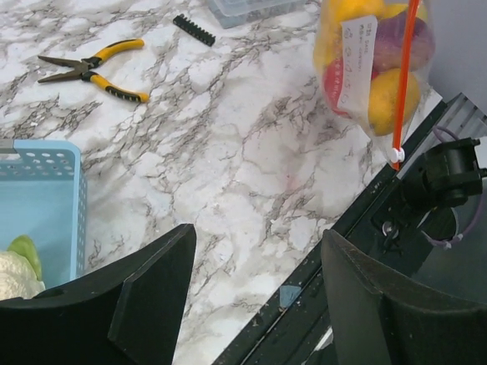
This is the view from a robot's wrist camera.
Q1. Report the distance the white cauliflower lies ahead of the fingertips along the gripper's heading. Reply in plain English.
A1. 60 millimeters forward.

Q2. To get my fingers lined up with the white cauliflower, which way and how far do I move sideways? Reply in plain English.
A2. Something like 242 millimeters left.

